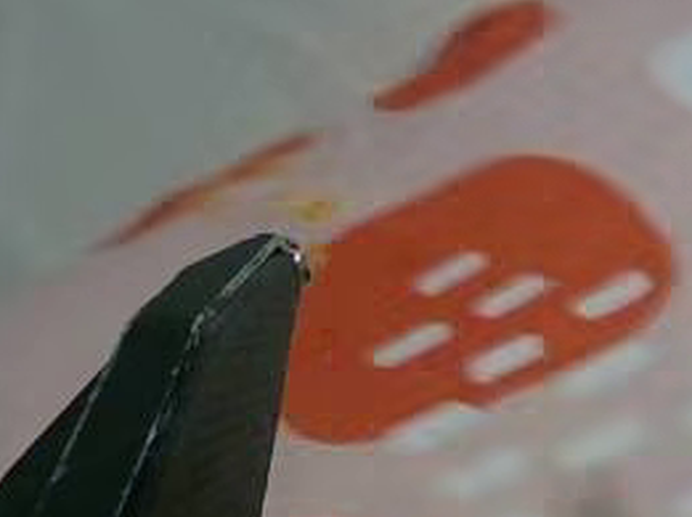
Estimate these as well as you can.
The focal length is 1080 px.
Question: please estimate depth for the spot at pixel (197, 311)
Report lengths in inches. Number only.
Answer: 3.6

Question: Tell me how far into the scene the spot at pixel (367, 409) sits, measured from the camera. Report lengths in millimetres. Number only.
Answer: 226

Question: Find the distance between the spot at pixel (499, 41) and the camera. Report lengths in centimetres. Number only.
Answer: 29.9

